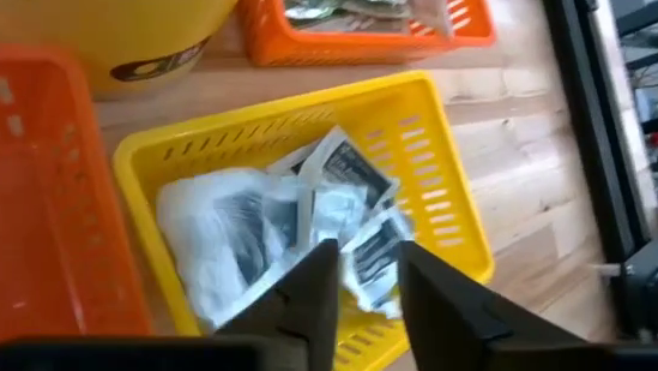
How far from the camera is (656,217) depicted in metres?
0.461

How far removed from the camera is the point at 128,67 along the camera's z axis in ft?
0.443

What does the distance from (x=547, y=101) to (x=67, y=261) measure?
41.0cm

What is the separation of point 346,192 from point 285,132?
42 millimetres

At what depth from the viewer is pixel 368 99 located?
187 mm

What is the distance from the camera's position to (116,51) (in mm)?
123

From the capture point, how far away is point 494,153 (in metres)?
0.318

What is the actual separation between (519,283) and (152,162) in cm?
29.2

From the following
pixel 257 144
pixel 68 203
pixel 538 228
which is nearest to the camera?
pixel 68 203

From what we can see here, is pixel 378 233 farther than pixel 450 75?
No

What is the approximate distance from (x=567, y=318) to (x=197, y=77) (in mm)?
360

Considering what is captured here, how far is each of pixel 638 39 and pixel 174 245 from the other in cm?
234.8

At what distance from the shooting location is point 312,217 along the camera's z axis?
0.579 feet

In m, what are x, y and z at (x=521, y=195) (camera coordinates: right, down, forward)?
(0.166, 0.008, 0.331)

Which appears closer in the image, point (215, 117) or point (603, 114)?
point (215, 117)

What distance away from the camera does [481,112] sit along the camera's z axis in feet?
1.041

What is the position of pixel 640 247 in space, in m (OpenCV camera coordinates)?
(0.326, 0.065, 0.400)

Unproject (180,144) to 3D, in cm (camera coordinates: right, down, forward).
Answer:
(-5.0, -1.4, 13.1)

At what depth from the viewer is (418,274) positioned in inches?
3.37

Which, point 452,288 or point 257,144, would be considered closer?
point 452,288

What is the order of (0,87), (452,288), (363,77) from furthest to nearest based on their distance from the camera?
(363,77), (0,87), (452,288)

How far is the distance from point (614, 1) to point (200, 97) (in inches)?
76.05

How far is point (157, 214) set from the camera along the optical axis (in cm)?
15.0
